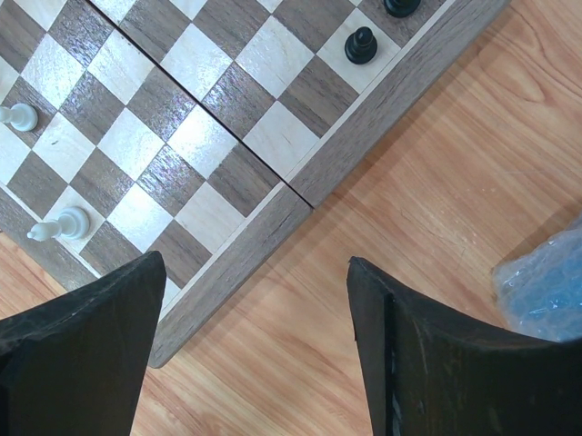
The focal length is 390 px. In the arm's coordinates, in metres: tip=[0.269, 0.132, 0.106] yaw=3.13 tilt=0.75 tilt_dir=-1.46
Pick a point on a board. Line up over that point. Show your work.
Board: at (200, 97)
Going straight down, the gripper lands at: (274, 232)
Error right in the image ≈ -0.040 m
Error up in the image ≈ 0.074 m
Image right, in the arm's axes = (cos(yaw), sin(yaw)) = (cos(3.13), sin(3.13)) = (-1.000, 0.012)
Image up, in the arm's axes = (-sin(yaw), cos(yaw)) = (-0.012, -1.000)
Move = error right · image right + error up · image up = -0.040 · (-1.000, 0.012) + 0.074 · (-0.012, -1.000) = (0.039, -0.074) m
Target = tip + move = (0.269, 0.132) + (0.039, -0.074) = (0.308, 0.058) m
Length of the move = √(0.039² + (-0.074)²) = 0.084 m
Already lined up (within 0.02 m)? 0.084 ≥ 0.02, so no
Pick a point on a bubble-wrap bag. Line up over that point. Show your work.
Bubble-wrap bag: at (577, 286)
Going straight down, the gripper lands at: (274, 232)
Error right in the image ≈ 0.146 m
Error up in the image ≈ -0.020 m
Image right, in the arm's axes = (cos(yaw), sin(yaw)) = (cos(3.13), sin(3.13)) = (-1.000, 0.012)
Image up, in the arm's axes = (-sin(yaw), cos(yaw)) = (-0.012, -1.000)
Move = error right · image right + error up · image up = 0.146 · (-1.000, 0.012) + (-0.020) · (-0.012, -1.000) = (-0.146, 0.022) m
Target = tip + move = (0.269, 0.132) + (-0.146, 0.022) = (0.123, 0.154) m
Length of the move = √((-0.146)² + 0.022²) = 0.148 m
Already lined up (within 0.02 m)? 0.148 ≥ 0.02, so no
